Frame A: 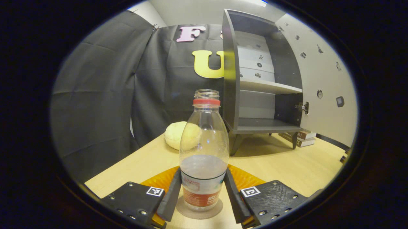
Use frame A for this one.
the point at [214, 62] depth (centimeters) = 75
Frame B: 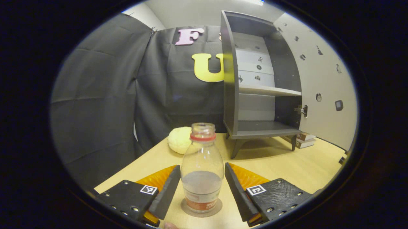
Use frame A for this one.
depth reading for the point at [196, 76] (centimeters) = 75
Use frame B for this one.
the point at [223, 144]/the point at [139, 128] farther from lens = point at [139, 128]
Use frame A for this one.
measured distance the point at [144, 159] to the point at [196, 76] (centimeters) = 70
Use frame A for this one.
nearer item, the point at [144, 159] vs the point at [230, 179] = point at [230, 179]
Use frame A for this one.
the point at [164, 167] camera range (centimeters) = 27
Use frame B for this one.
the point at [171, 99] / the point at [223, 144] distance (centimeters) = 55
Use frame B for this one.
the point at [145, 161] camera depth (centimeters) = 32
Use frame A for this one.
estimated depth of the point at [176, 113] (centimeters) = 77
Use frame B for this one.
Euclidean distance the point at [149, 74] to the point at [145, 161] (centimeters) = 76
